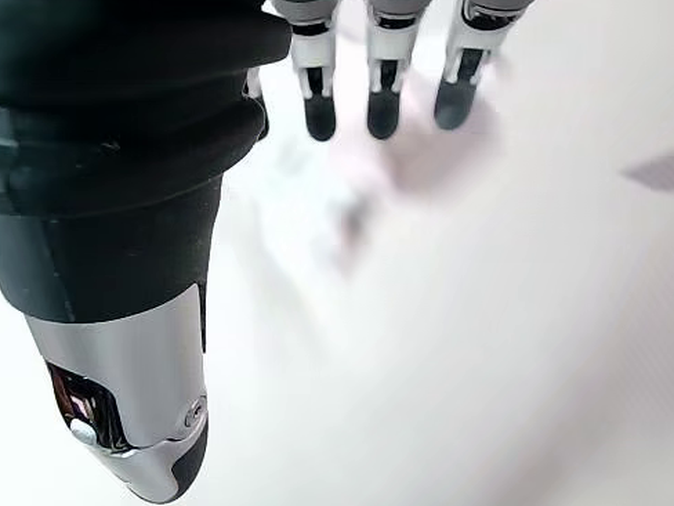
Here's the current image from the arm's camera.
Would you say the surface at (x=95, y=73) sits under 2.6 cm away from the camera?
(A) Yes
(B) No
B
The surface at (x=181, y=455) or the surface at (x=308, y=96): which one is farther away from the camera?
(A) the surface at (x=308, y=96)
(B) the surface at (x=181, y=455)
A
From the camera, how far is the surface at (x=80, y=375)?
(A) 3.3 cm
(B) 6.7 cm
B
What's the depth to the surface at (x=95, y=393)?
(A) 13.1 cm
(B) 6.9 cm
B
